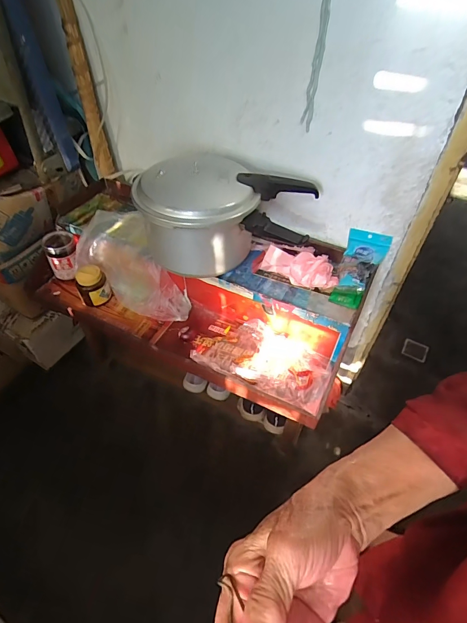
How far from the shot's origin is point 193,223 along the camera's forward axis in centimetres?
72.2

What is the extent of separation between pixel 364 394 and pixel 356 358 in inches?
9.74

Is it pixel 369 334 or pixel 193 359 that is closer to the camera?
pixel 193 359

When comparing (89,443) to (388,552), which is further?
(89,443)

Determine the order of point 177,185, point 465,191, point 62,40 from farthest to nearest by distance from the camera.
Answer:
point 465,191
point 62,40
point 177,185

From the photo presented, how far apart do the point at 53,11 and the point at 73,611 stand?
1.553 metres

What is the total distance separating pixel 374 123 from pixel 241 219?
1.038 ft

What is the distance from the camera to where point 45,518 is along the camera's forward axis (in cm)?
103.7

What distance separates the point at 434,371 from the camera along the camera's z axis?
55.91 inches

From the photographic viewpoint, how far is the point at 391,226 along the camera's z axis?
81.4 centimetres

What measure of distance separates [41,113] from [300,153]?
2.351ft

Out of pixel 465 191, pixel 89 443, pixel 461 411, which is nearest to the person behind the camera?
pixel 461 411

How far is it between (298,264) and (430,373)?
947mm

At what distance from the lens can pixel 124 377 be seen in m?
1.278

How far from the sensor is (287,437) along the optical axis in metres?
1.251

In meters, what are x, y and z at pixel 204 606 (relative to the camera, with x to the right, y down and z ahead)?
(-0.083, 0.839, 1.007)

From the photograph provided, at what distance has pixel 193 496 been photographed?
116.9 cm

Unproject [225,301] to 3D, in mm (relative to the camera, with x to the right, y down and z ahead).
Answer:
(-20, -26, 925)

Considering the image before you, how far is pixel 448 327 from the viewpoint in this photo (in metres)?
1.548

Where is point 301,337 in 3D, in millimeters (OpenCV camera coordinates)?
(170, 65, 890)

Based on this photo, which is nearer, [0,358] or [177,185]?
[177,185]

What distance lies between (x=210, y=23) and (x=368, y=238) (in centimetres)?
54.3

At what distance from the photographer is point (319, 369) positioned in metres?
0.850
